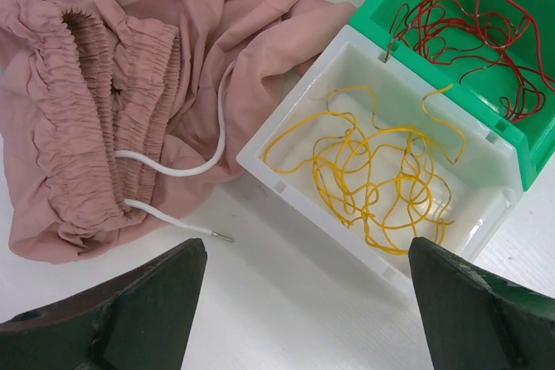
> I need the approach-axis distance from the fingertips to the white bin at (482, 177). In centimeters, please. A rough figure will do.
11
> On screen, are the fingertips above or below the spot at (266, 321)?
Above.
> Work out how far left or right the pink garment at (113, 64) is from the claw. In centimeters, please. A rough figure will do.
13 to the left
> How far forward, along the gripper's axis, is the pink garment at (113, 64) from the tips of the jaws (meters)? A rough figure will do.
0.15
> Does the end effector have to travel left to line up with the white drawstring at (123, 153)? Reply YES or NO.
YES.
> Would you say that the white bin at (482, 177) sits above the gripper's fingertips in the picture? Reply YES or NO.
YES.
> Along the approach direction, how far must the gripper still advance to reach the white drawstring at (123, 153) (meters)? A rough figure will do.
0.11
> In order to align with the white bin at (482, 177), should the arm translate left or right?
right
